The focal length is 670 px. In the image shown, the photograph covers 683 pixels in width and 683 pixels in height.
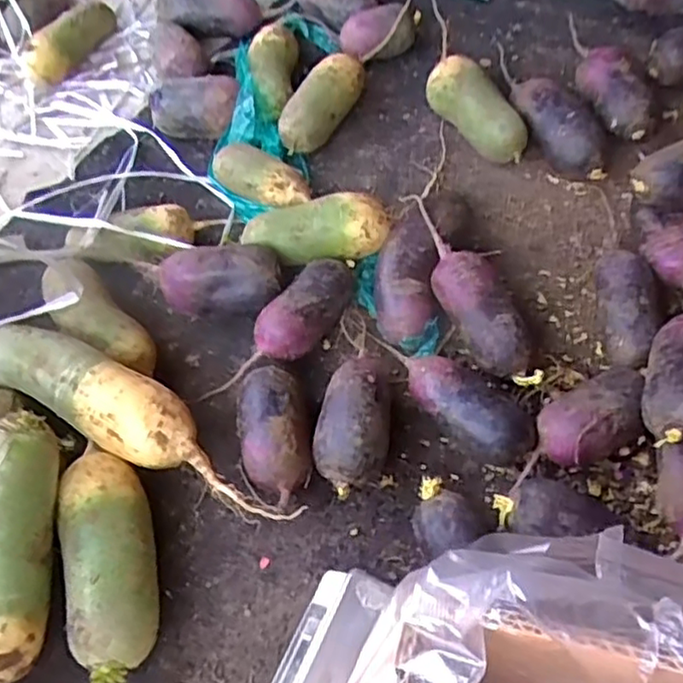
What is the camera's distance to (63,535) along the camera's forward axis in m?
0.52

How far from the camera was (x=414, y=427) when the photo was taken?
24.46 inches

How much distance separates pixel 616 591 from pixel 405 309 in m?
0.42

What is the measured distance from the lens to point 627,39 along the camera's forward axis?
0.78 meters

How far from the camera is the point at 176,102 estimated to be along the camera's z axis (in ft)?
2.43

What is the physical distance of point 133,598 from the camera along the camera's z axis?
502mm

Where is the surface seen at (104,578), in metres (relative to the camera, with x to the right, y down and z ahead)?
(-0.178, 0.178, 0.500)

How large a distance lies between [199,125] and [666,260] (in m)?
0.51

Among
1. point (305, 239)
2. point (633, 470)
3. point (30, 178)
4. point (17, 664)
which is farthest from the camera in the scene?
point (30, 178)

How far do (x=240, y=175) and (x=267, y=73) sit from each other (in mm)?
139

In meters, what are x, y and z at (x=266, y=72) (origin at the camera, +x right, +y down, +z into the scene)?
(-0.084, -0.301, 0.749)

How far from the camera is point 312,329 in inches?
24.50

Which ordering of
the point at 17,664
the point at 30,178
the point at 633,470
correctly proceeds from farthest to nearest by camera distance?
1. the point at 30,178
2. the point at 633,470
3. the point at 17,664

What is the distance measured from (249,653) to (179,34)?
67.7 centimetres

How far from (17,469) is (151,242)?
0.26 meters

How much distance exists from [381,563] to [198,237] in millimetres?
397

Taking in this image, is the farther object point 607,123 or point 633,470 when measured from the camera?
point 607,123

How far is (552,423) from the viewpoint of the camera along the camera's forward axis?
0.57 meters

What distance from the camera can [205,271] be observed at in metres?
0.62

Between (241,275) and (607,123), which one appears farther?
(607,123)

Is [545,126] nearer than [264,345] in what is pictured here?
No

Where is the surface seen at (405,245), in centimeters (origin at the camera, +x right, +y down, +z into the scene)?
(6.0, -9.1, 63.4)

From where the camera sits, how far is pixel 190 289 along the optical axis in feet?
2.08
